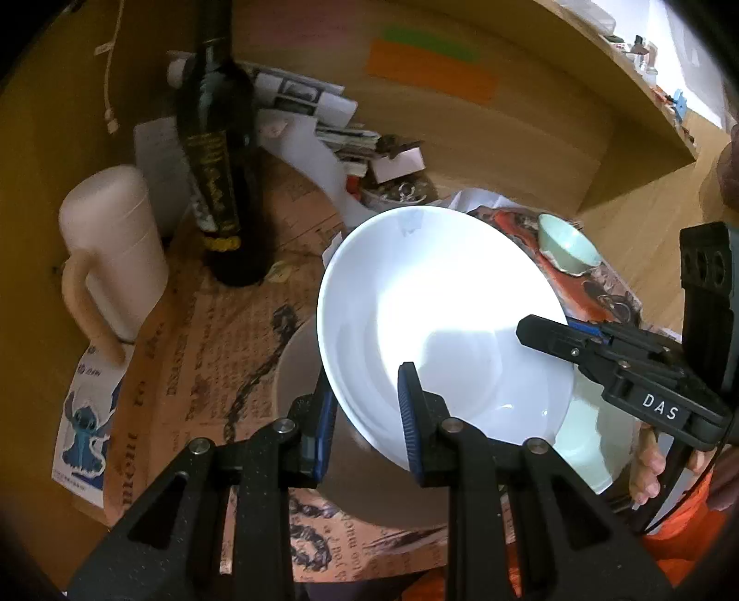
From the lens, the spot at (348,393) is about 10.4 cm away.
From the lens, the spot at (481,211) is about 48.8 cm away.
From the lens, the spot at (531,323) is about 13.9 cm away.
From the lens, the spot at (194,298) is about 24.7 cm away.
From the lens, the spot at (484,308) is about 17.1 cm away.
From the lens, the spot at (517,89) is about 32.2 cm away.
